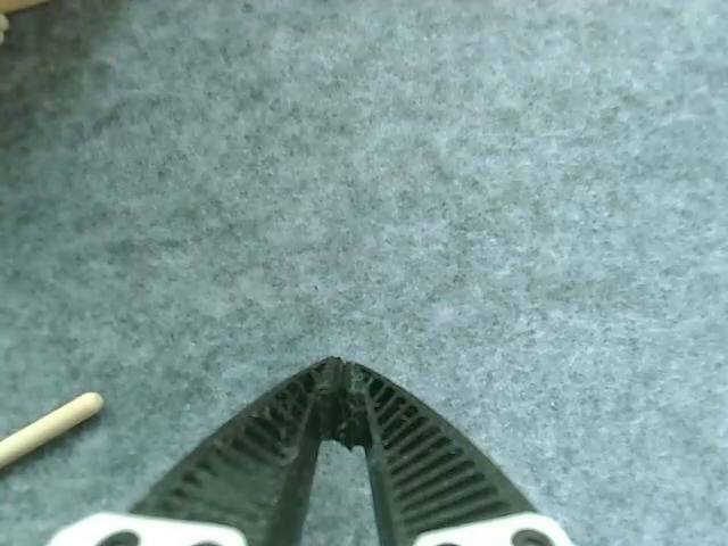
Could you estimate how far the spot at pixel 182,222 is from the camera?
14.5 cm.
Along the viewing direction, how far away is the spot at pixel 553,372?
13.7 cm.
How far away from the viewer does the spot at pixel 406,58 sit?
15.3 cm.
Is the spot at pixel 702,193 nearer than 7 cm to the camera or not? (Y/N)
N.
Is the spot at pixel 452,179 more than 20 cm from where the picture was taken? (Y/N)
N.
Camera-to-spot at pixel 680,272 range?
14.1 cm.
What's the depth of the spot at pixel 510,256 in this frame?
14.2 cm.
